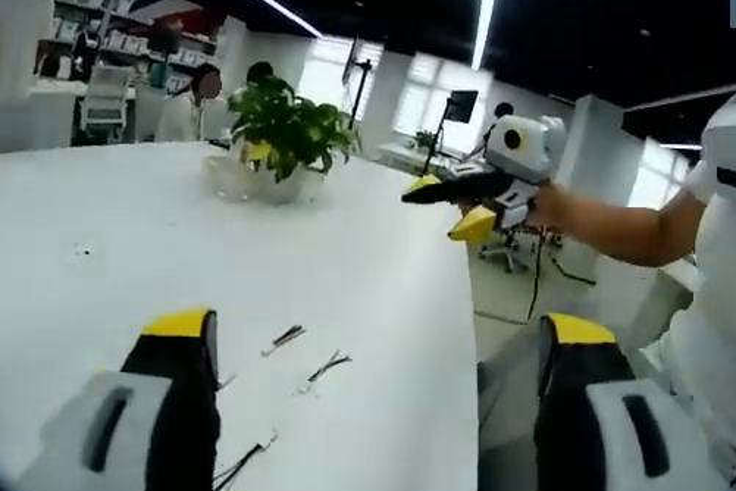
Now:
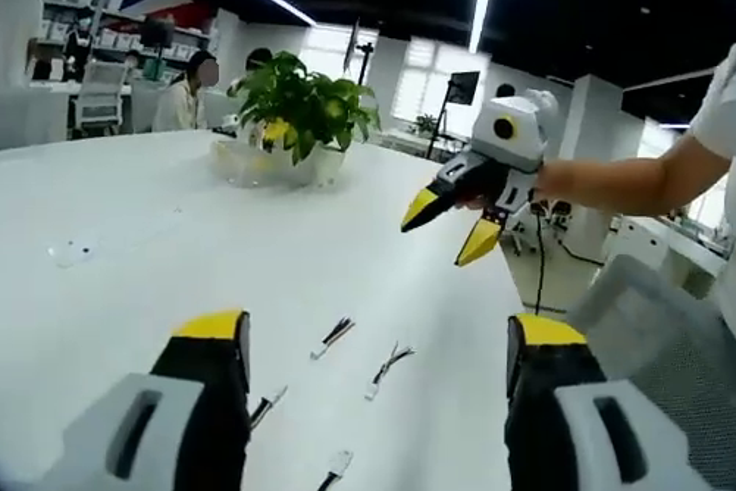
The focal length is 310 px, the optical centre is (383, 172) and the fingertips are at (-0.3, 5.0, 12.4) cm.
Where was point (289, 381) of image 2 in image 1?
[238, 370]
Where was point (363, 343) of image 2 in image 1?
[310, 348]
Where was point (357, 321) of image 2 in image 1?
[308, 328]
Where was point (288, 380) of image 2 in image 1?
[237, 369]
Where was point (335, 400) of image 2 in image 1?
[274, 390]
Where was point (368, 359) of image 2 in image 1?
[310, 361]
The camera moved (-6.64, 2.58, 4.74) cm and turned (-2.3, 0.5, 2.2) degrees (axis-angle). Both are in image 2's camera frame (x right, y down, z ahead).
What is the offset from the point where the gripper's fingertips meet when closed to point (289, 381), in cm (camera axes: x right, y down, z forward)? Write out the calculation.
In image 1: (238, 370)
Lens distortion: too large to triangulate
Depth by eye ≈ 21.9 cm
Right of the camera ≈ -8.3 cm
Down from the camera ≈ 18.4 cm
From the fingertips = (right, down, depth) - fingertips = (-8.3, 18.4, 21.9) - (-0.3, 5.0, 12.4) = (-8.0, 13.4, 9.5) cm
Would closing now pinch that exact spot? no
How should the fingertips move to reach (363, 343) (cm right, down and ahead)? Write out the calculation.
In image 1: (310, 348)
Lens distortion: too large to triangulate
Depth by eye ≈ 29.9 cm
Right of the camera ≈ -2.1 cm
Down from the camera ≈ 18.5 cm
From the fingertips = (right, down, depth) - fingertips = (-2.1, 18.5, 29.9) - (-0.3, 5.0, 12.4) = (-1.8, 13.5, 17.5) cm
Would closing now pinch that exact spot? no
